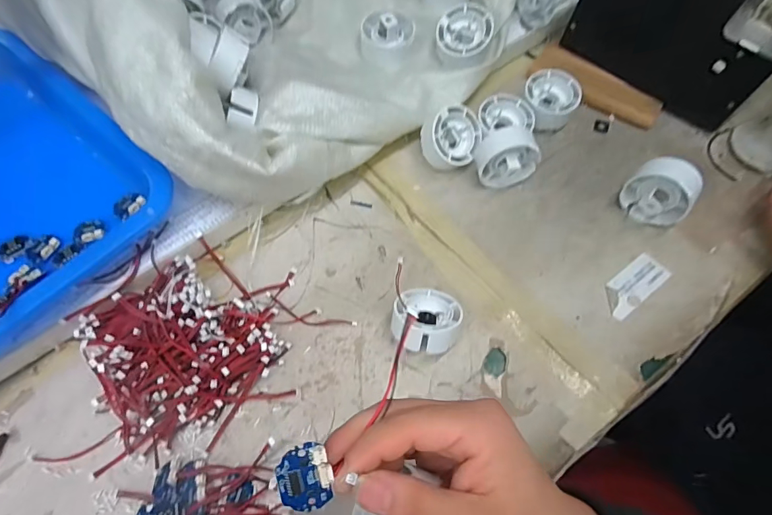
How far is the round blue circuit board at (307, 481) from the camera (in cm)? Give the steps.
Endpoints: (306, 442), (306, 512)
Physical span: about 2.9 cm
Apparent span = 512 - 442 = 70 px
Focal length: about 430 px
Depth = focal length * physical span / apparent span = 430 * 2.9 / 70 = 17.8 cm
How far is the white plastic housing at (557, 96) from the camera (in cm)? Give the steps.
Endpoints: (552, 68), (552, 132)
Physical span: about 6.4 cm
Apparent span = 132 - 68 = 64 px
Depth = focal length * physical span / apparent span = 430 * 6.4 / 64 = 43.0 cm
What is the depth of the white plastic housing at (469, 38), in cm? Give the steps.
Endpoints: (467, 1), (467, 65)
Physical span: about 6.4 cm
Apparent span = 65 - 1 = 64 px
Depth = focal length * physical span / apparent span = 430 * 6.4 / 64 = 43.0 cm
